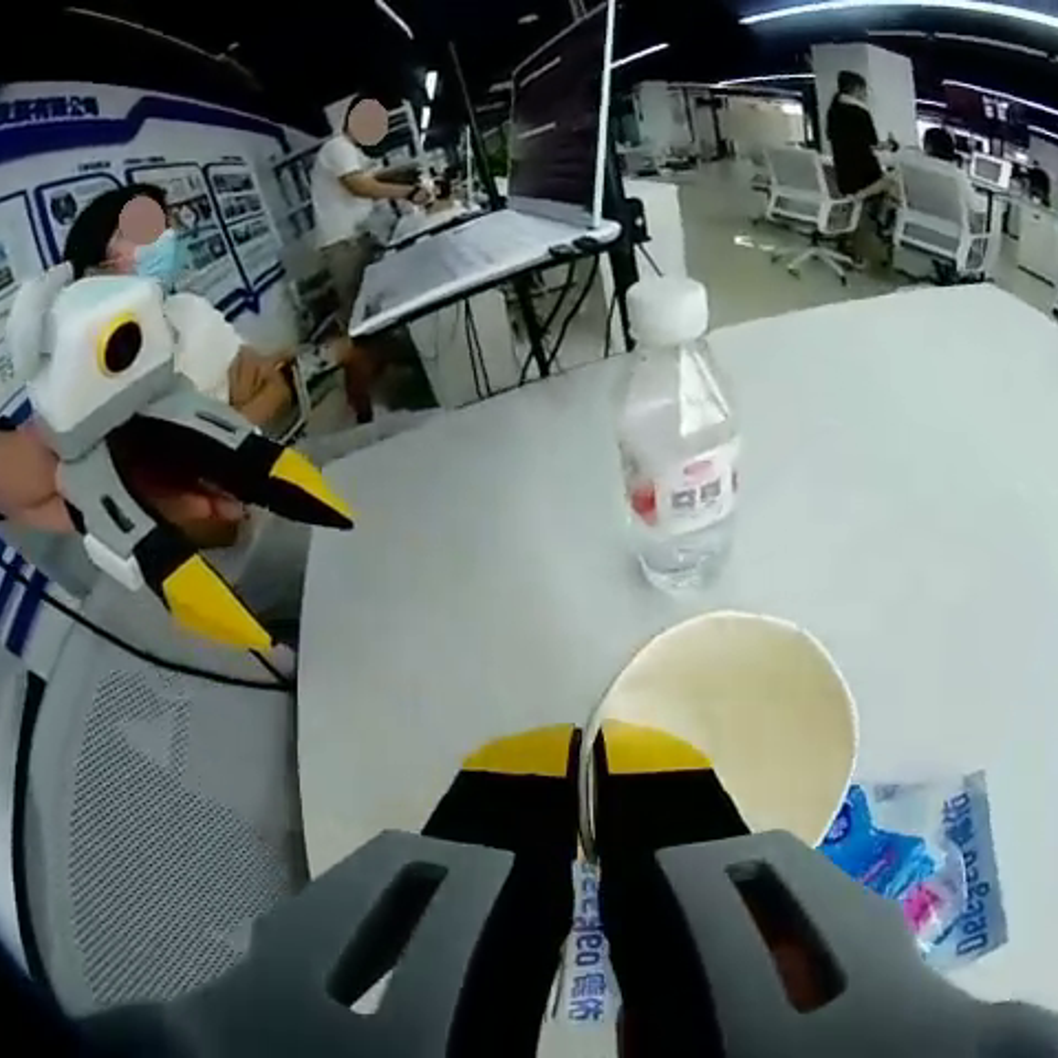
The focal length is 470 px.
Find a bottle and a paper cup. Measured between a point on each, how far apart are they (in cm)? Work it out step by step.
Bottle: at (675, 424), depth ≈ 18.6 cm
Paper cup: at (750, 688), depth ≈ 10.8 cm
Gap across the image ≈ 8.2 cm
Depth gap = 18.6 − 10.8 = 7.8 cm
Distance = √(gap across the image² + depth gap²) = √(8.2² + 7.8²) = 11.3 cm
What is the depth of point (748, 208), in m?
3.56
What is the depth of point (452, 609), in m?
0.30
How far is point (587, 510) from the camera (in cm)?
33.8
